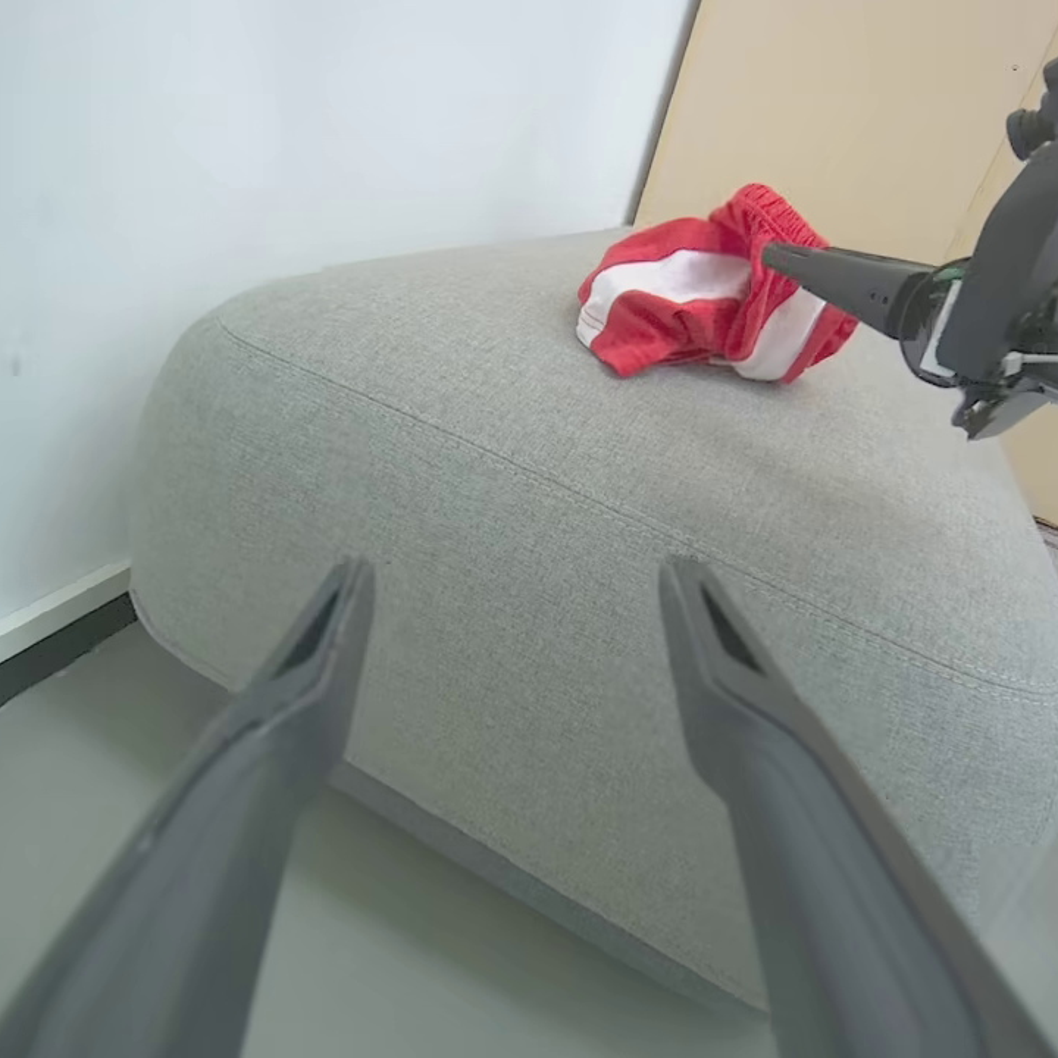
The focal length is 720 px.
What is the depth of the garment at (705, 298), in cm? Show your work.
Physical span ≈ 9.5 cm
Edges: (674, 220), (735, 373)
Apparent span = √((735 − 674)² + (373 − 220)²) = 165 px
Depth = focal length × physical span ÷ apparent span = 720 × 9.5 ÷ 165 = 41.5 cm
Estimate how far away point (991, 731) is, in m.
0.311
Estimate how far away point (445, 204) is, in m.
0.769
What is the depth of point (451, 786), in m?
0.394
